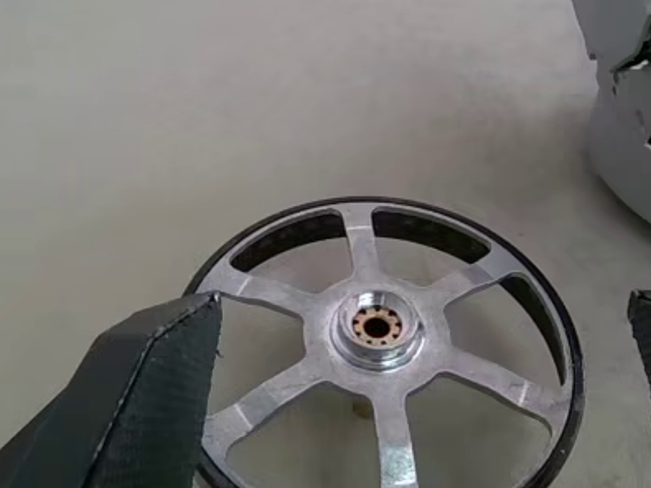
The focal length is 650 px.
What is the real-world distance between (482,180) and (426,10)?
4.07 inches

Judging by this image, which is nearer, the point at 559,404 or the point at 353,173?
the point at 559,404

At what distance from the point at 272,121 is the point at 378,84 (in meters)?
0.042

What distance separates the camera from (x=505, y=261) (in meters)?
0.135

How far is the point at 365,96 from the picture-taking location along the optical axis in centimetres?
23.0

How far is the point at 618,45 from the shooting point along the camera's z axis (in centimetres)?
15.8

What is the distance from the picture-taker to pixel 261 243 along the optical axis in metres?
0.139

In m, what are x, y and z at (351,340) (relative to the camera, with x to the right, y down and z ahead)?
(0.005, 0.017, 0.116)

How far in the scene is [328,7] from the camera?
0.891 ft

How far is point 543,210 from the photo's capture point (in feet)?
0.647

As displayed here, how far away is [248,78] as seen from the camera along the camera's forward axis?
23.6 centimetres

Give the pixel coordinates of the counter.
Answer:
[73, 55]

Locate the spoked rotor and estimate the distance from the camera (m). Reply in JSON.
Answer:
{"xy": [386, 386], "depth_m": 0.114}

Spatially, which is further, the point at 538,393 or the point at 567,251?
the point at 567,251

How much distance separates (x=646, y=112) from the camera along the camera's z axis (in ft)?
0.556

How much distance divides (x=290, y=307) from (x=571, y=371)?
2.13 inches

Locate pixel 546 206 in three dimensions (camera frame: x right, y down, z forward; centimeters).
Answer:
(6.8, -1.1, 19.8)

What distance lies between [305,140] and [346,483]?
0.380ft
